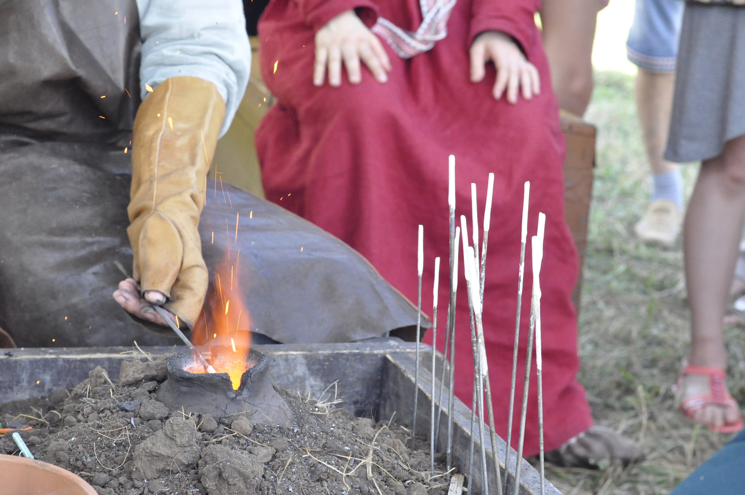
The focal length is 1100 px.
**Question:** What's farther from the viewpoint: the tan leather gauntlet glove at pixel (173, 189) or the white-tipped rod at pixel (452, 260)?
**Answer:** tan leather gauntlet glove

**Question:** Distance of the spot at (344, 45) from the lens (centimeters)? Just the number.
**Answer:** 162.4

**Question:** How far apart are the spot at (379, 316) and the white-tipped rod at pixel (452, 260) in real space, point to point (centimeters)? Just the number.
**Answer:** 25.8

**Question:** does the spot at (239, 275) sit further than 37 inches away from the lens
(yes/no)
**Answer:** yes

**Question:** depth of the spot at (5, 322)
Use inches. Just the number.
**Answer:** 52.8

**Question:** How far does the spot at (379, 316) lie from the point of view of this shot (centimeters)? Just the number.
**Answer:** 132.1

